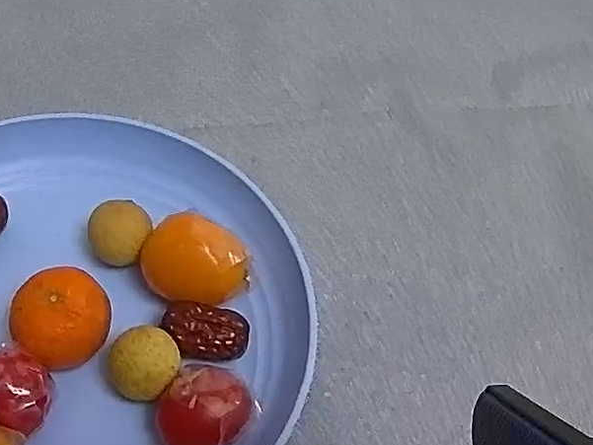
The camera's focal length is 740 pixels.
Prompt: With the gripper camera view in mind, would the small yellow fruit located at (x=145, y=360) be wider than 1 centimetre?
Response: yes

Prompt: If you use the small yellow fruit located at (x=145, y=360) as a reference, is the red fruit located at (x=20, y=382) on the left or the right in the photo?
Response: left

